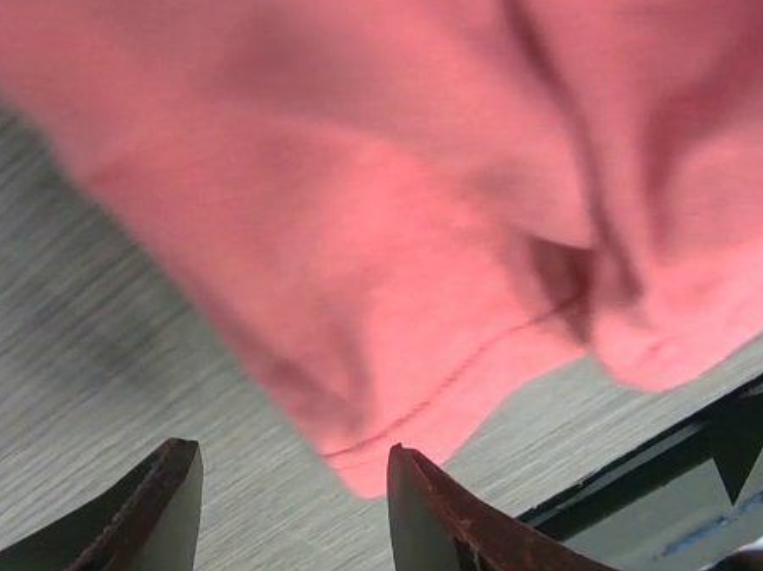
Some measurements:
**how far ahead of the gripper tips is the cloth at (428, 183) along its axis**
29 millimetres

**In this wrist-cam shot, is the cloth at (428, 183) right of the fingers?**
yes

